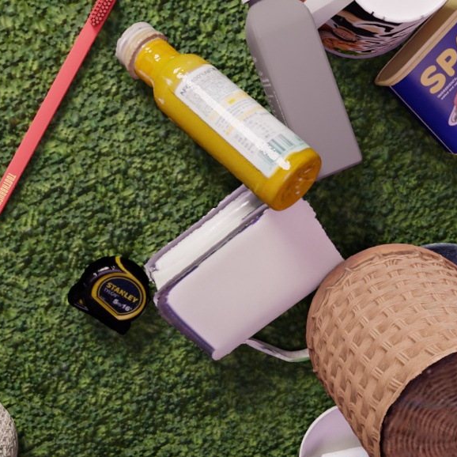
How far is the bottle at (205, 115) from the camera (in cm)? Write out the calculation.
Opposite edges: (123, 32), (306, 191)
Actual span ~ 18.6 cm
Span in pixels = sqrt((306 - 123)**2 + (191 - 32)**2) = 242 px
Focal length ~ 730 px
Distance from the camera = focal length * actual span / span in pixels = 730 * 18.6 / 242 = 56.1 cm
